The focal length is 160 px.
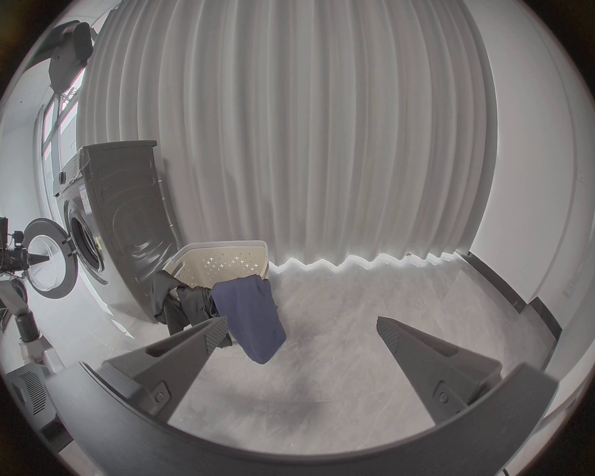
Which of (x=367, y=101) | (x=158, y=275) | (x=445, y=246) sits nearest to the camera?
(x=158, y=275)

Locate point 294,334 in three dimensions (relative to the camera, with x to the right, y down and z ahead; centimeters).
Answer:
(-1.7, 42.2, 63.0)

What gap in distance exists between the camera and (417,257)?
111.1 cm

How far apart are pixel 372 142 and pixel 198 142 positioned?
0.928 m

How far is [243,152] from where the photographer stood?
737mm

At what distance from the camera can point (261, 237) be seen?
38.97 inches

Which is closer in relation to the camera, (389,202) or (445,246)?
(389,202)

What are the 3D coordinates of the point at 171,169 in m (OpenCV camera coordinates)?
(-0.743, -0.396, 0.744)

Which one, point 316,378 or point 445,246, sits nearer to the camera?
point 316,378

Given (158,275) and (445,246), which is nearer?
(158,275)

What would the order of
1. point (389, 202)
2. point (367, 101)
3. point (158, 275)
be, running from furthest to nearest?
point (389, 202), point (367, 101), point (158, 275)

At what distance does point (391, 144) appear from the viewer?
2.309 feet

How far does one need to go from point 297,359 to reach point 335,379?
0.163 metres

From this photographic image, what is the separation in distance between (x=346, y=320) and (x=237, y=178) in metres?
0.886

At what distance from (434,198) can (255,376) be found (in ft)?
4.395

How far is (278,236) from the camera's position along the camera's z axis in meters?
0.930

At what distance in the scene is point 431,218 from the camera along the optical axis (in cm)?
89.9

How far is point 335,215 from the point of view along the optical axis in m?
0.919

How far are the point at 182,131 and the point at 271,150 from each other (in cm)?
57.7

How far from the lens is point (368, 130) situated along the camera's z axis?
71.5 cm

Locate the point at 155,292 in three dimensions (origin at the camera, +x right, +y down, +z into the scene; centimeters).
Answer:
(-45.1, 17.4, 38.5)

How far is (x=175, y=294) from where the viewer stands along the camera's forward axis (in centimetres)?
42.7

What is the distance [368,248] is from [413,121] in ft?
2.671
